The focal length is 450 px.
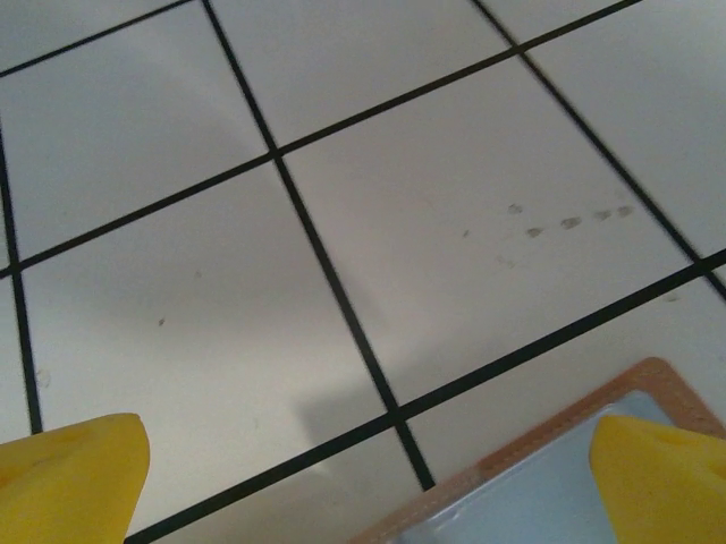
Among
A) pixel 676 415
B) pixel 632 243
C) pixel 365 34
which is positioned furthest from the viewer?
pixel 365 34

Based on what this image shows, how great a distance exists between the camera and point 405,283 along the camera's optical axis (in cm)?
13.8

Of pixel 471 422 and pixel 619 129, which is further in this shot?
pixel 619 129

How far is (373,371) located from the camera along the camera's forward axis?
12.9 centimetres

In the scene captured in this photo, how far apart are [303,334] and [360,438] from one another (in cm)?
3.4

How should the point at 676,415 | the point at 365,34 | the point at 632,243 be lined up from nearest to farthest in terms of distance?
the point at 676,415 → the point at 632,243 → the point at 365,34

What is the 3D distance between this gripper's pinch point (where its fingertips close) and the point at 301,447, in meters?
0.037

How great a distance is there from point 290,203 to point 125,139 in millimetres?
75

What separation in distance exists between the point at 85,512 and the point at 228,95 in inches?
5.88

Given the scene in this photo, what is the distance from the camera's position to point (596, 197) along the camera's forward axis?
0.466 ft

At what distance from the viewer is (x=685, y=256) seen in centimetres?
13.2

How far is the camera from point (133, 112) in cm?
17.8

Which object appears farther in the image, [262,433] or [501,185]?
[501,185]

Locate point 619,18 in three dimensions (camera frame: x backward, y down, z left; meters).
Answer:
(-0.169, -0.097, -0.098)

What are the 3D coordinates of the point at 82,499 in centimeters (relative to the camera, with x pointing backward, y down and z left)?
(-7.5, 3.8, 4.7)

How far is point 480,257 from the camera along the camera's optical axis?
0.139 meters

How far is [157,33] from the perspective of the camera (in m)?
0.194

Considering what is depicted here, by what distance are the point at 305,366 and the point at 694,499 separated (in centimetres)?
9.3

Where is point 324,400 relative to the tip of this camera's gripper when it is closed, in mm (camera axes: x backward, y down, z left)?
(-34, 2, 12)

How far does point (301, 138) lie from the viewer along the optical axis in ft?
0.537

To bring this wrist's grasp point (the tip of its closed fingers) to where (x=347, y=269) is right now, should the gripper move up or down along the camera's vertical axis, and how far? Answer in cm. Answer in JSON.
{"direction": "up", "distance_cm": 3.6}

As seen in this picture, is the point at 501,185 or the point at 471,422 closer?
the point at 471,422

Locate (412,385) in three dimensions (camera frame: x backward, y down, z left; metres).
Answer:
(-0.127, 0.031, -0.015)

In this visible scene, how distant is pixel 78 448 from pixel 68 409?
74 millimetres

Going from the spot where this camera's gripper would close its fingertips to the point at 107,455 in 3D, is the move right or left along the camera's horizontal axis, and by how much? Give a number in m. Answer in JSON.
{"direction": "left", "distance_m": 0.048}

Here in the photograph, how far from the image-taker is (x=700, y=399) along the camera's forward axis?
0.115 meters

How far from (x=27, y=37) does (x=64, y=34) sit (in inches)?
0.69
